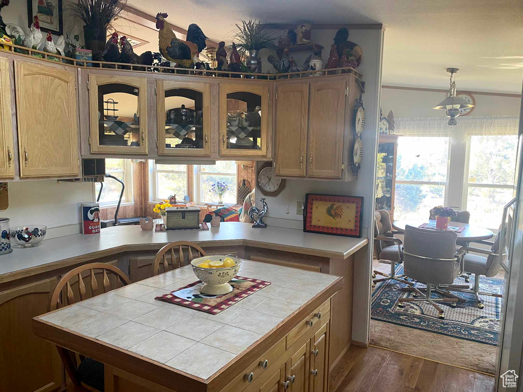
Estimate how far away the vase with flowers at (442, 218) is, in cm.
444.5
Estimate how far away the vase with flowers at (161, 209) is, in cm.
489.6
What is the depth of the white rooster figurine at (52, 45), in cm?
259.6
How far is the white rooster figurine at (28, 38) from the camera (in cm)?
242.0
